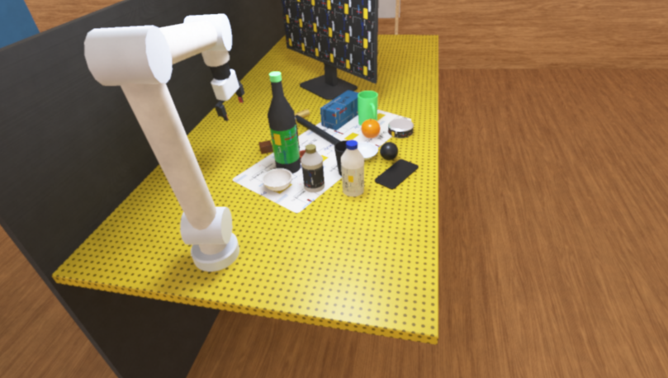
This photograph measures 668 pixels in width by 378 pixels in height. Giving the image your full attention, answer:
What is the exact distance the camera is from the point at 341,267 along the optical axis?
2.921 ft

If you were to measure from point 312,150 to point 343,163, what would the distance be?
0.298ft

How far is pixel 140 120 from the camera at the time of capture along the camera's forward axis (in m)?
0.64

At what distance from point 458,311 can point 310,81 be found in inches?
47.32

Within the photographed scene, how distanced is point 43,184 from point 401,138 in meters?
0.99

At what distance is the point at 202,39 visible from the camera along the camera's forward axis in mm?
812

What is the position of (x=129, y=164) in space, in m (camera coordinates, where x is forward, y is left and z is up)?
(1.134, 0.595, 0.071)

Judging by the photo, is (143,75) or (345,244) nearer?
(143,75)

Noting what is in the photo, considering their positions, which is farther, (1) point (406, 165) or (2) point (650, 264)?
(2) point (650, 264)

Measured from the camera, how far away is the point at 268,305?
0.82 metres

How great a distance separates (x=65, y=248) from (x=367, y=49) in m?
1.09

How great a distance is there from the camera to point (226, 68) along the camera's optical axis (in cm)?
100.6

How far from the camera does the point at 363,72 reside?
1.45 m

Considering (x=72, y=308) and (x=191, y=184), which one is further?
(x=72, y=308)

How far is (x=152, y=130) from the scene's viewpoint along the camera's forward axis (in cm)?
64.7

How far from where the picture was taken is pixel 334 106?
1.38 metres

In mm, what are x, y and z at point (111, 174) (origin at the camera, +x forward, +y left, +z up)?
(1072, 610, 40)
